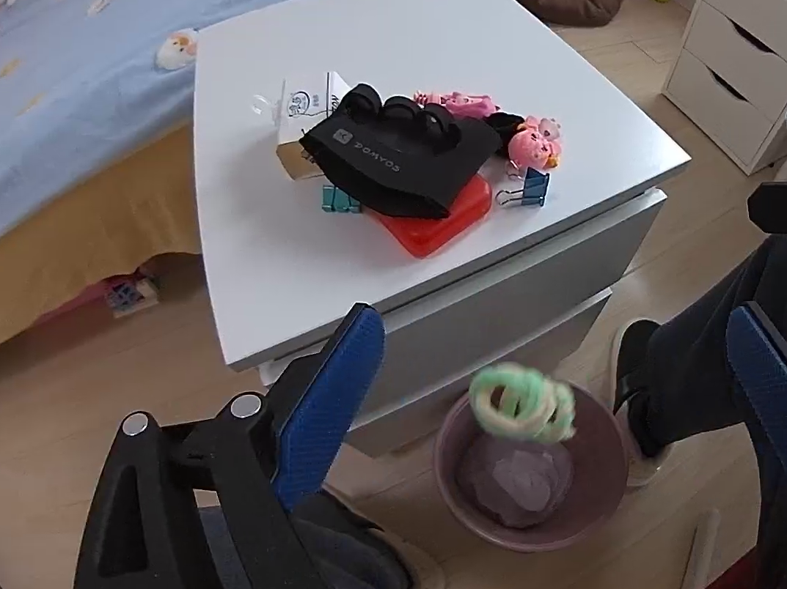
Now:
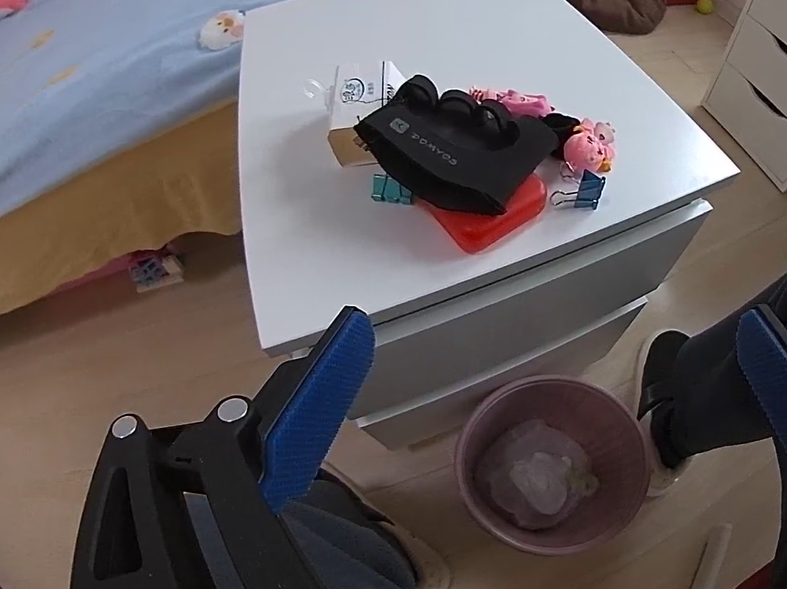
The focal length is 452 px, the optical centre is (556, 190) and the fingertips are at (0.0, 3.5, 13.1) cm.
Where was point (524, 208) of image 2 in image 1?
[469, 209]
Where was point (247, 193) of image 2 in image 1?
[205, 213]
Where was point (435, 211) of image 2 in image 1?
[382, 218]
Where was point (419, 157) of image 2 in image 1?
[363, 166]
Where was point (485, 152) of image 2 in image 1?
[430, 156]
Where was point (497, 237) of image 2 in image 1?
[444, 240]
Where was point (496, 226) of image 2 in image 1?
[441, 230]
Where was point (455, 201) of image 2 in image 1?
[400, 207]
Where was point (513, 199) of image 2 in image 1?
[457, 202]
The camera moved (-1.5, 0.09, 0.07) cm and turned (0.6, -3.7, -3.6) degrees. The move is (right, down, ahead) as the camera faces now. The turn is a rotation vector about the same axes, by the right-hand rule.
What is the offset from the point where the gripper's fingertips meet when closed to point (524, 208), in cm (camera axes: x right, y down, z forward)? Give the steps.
In image 1: (469, 209)
Lens distortion: small
Without the rotation = (469, 209) rotated by (-0.6, 3.7, 3.6) degrees = (498, 209)
Parallax in x = 498 - 524 = -26 px
Pixels from centre = 498 - 556 = -58 px
Depth = (focal length * move right - pixels from centre * move ahead) / parallax = (452 * (-1.5) - (-58) * 0.07) / (-26) = (-678 - (-4.06)) / (-26) = -673.94 / (-26) = 25.9 cm
Right of the camera = (x - centre x) * depth / focal length = (524 - 556) * 25.9 / 452 = -1.8 cm
Down from the camera = (y - centre y) * depth / focal length = (208 - 190) * 25.9 / 452 = 1.0 cm
From the fingertips = (right, down, depth) - fingertips = (-1.8, 1.0, 25.9) - (0.0, 3.5, 13.1) = (-1.8, -2.5, 12.8) cm
Between the fingers? no
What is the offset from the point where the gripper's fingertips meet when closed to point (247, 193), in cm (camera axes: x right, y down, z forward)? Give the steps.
In image 1: (205, 213)
Lens distortion: too large to triangulate
Depth: about 24.3 cm
Right of the camera: about -20.0 cm
Down from the camera: about 0.2 cm
From the fingertips = (right, down, depth) - fingertips = (-20.0, 0.2, 24.3) - (0.0, 3.5, 13.1) = (-20.0, -3.3, 11.2) cm
Between the fingers? no
